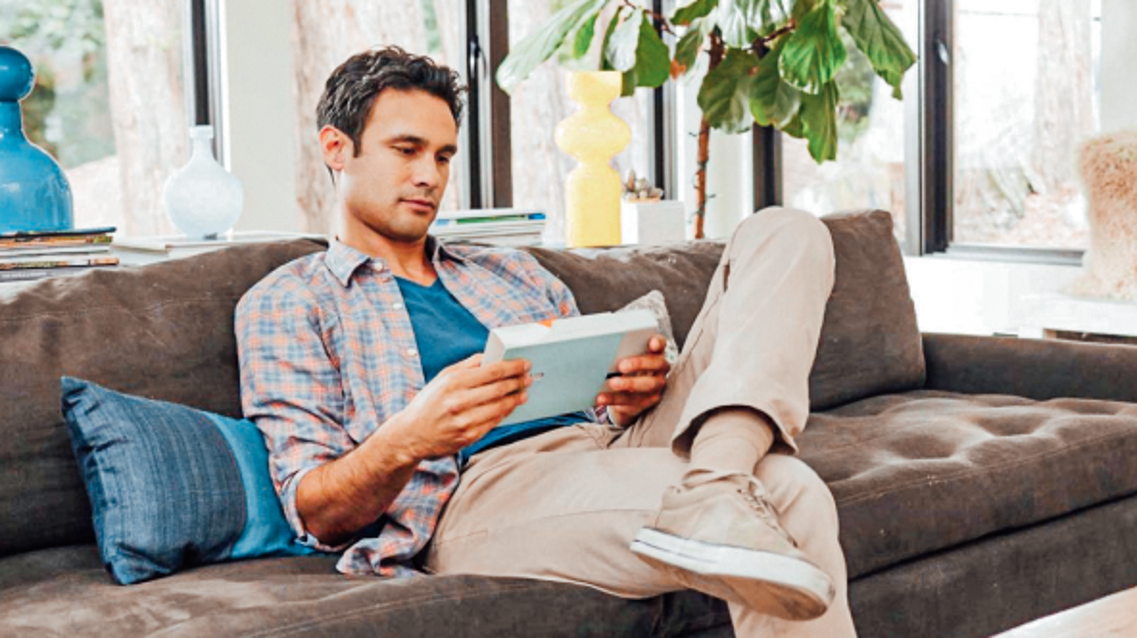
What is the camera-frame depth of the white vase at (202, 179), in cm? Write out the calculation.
Edge pixels: (203, 125), (203, 239)
Physical size across the view ≈ 23.8 cm
Size in pixels = 239 - 125 = 114 px
Focal length ≈ 1360 px
Depth = focal length * physical size / size in pixels = 1360 * 23.8 / 114 = 283.9 cm
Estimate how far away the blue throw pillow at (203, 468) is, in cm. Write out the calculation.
Edge pixels: (98, 548), (314, 550)
Physical size across the view ≈ 28.5 cm
Size in pixels = sqrt((314 - 98)^2 + (550 - 548)^2) = 216 px
Depth = focal length * physical size / size in pixels = 1360 * 28.5 / 216 = 179.4 cm
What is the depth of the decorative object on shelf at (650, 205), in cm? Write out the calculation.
Edge pixels: (632, 170), (632, 244)
Physical size across the view ≈ 22.4 cm
Size in pixels = 244 - 170 = 74 px
Depth = focal length * physical size / size in pixels = 1360 * 22.4 / 74 = 411.7 cm
